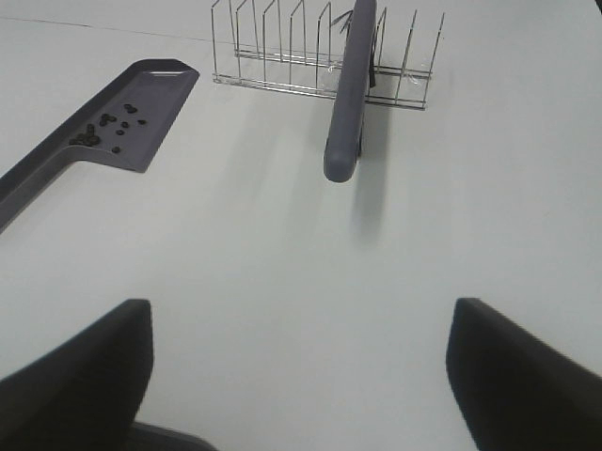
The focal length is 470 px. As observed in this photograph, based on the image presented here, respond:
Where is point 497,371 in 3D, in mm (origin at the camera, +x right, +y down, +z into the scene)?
(40, 33, 97)

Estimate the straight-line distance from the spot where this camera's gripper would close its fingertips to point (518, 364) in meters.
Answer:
0.051

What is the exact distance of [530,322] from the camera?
411 mm

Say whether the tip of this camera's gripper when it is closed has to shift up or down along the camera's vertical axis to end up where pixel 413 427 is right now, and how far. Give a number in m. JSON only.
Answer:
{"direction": "down", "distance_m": 0.131}

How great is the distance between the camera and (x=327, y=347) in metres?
0.395

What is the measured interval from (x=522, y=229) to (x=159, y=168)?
40.1 cm

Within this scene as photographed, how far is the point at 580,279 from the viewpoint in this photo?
0.442 m

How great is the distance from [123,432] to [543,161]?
566 mm

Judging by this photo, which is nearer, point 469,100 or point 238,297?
point 238,297

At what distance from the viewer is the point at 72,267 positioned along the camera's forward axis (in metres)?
0.451

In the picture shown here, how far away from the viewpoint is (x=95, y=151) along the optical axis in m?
0.549

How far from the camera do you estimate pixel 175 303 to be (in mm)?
423

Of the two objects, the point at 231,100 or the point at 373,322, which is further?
the point at 231,100

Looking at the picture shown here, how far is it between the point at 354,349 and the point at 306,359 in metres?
0.041

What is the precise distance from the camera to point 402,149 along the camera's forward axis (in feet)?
1.876

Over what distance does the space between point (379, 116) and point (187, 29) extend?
37.6 cm

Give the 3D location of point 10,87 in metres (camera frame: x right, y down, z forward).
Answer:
(-0.402, -0.168, 0.657)

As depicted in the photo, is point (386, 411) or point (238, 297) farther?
point (238, 297)

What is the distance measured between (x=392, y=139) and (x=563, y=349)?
299 millimetres

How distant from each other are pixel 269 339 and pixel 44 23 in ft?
2.297

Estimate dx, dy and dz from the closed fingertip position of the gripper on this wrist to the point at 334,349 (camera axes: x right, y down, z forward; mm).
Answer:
(27, 86, 274)

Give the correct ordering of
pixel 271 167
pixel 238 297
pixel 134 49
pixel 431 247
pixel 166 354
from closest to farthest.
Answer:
pixel 166 354 < pixel 238 297 < pixel 431 247 < pixel 271 167 < pixel 134 49

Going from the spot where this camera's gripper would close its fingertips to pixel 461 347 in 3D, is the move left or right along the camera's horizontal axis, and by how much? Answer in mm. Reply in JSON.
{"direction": "right", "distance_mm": 38}

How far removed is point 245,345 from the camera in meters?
0.396

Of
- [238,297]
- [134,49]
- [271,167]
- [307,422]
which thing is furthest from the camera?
[134,49]

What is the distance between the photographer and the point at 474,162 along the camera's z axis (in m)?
0.556

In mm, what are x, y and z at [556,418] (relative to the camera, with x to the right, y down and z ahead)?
(41, 34, 77)
